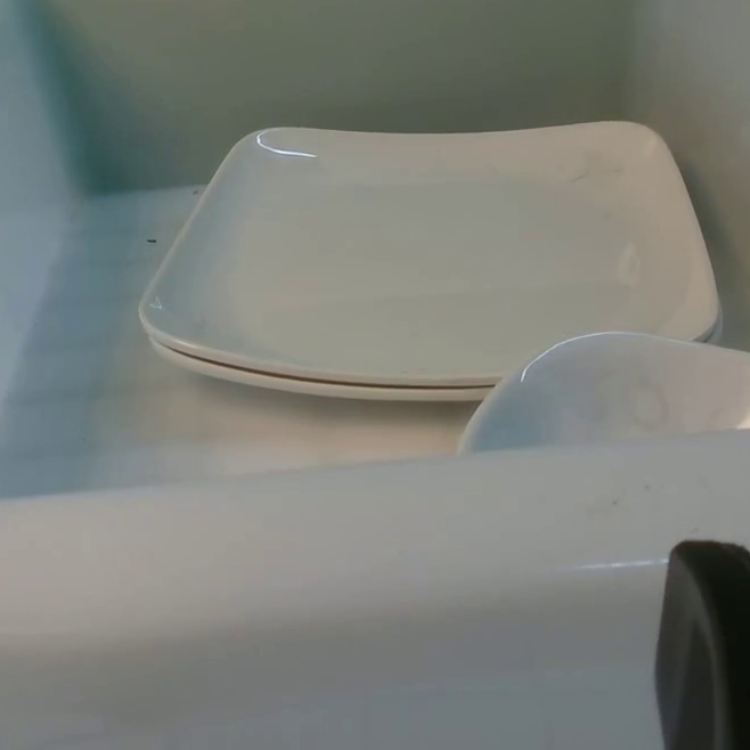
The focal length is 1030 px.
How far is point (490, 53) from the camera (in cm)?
57.9
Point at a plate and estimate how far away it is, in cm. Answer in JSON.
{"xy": [392, 258], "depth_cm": 48.5}
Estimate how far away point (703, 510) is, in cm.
16.0
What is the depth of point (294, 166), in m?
0.567
